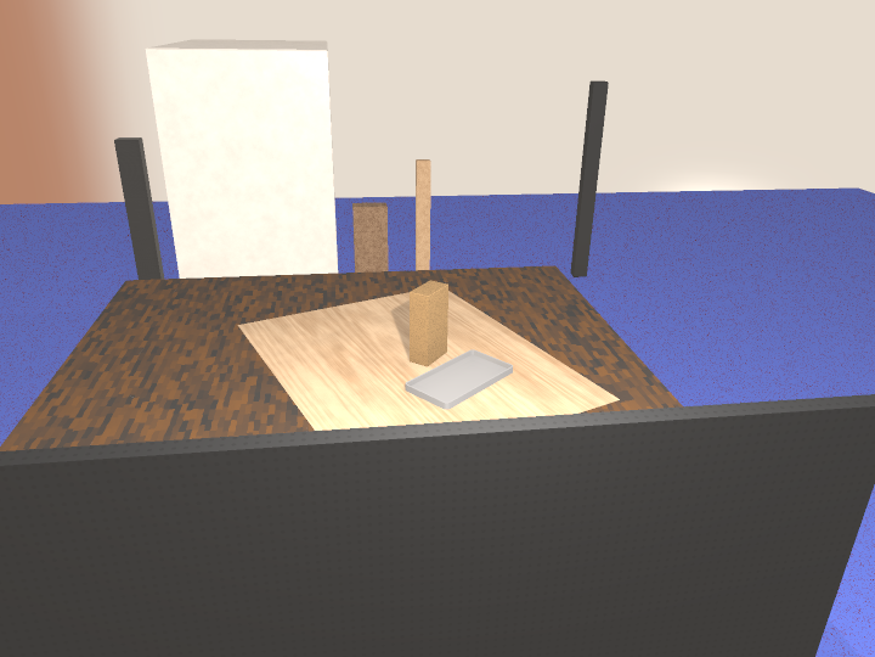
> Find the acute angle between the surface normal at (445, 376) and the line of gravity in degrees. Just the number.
1
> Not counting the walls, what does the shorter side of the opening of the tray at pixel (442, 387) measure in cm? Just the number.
8.2
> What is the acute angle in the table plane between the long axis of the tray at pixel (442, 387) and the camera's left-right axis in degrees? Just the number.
48
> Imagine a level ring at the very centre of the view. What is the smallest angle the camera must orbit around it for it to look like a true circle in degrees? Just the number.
65
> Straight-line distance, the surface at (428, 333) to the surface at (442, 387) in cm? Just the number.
9.3
